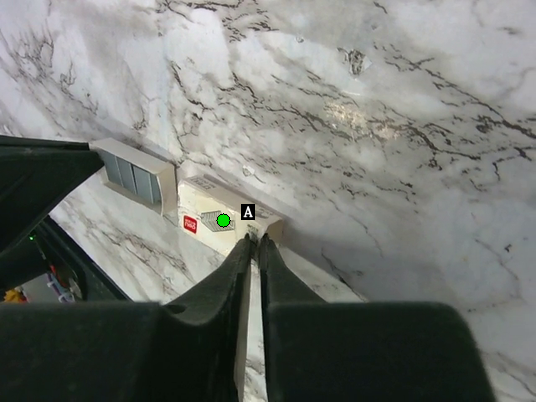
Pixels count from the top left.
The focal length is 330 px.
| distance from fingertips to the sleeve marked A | 2.0 cm. |
